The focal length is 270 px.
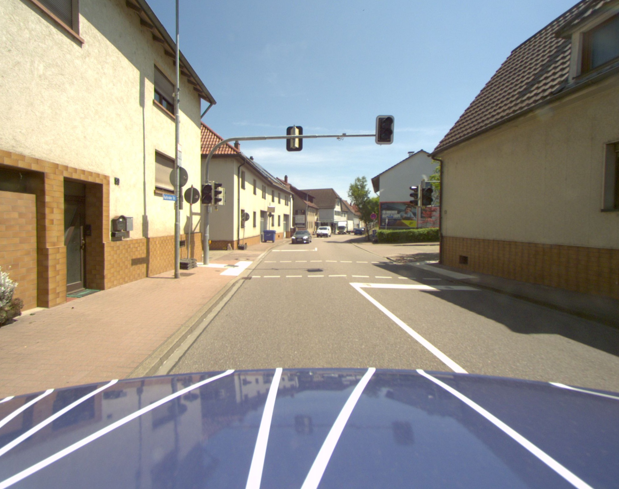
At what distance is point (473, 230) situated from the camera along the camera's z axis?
33.3 ft

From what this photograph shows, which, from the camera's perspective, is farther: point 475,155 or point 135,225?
point 475,155

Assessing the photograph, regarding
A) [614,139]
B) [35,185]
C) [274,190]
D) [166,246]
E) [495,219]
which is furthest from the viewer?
[274,190]

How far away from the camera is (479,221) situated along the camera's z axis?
9.89 m

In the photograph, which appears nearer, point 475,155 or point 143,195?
point 143,195

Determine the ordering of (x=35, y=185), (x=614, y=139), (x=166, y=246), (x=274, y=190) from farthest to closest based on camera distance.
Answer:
(x=274, y=190) → (x=166, y=246) → (x=614, y=139) → (x=35, y=185)

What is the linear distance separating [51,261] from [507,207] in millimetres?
11250

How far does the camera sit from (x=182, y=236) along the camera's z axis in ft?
31.7

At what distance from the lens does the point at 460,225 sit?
10.8 meters

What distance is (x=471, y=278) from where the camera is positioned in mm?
9385

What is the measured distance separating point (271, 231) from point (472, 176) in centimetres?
2041

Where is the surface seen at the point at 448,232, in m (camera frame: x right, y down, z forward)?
(5.41, -0.49, 11.56)

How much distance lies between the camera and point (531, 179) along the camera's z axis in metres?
7.91

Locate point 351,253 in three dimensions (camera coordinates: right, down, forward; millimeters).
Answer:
(2504, 531, 17474)

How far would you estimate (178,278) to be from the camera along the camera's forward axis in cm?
798

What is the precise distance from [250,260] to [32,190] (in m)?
10.1

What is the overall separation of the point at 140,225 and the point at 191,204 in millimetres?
2477

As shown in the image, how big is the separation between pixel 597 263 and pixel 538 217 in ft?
5.51

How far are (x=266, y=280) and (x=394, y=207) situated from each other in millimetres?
24191

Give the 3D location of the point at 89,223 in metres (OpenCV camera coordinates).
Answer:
(-4.81, -0.46, 5.46)

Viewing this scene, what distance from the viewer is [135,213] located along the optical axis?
6724 millimetres

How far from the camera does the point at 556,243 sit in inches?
291

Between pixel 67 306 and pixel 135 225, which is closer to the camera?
pixel 67 306
